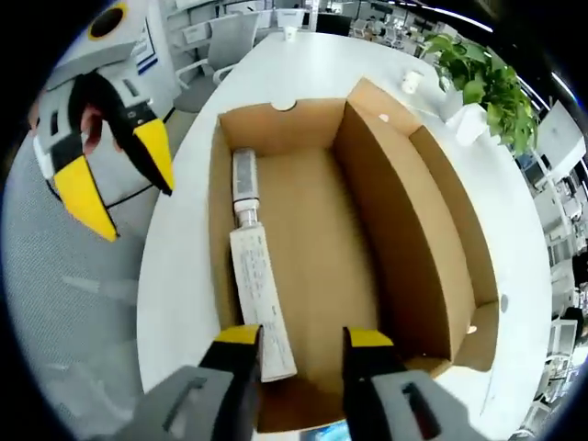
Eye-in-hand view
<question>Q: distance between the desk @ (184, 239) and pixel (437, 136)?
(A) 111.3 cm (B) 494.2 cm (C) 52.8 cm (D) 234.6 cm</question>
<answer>C</answer>
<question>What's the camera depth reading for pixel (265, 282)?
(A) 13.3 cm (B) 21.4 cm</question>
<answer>A</answer>
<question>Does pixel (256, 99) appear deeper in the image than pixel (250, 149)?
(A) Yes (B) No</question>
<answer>A</answer>
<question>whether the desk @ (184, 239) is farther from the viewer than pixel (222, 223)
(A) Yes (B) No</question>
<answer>A</answer>
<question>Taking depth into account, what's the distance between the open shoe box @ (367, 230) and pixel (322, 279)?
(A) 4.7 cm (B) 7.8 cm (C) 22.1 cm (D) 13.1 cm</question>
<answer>B</answer>
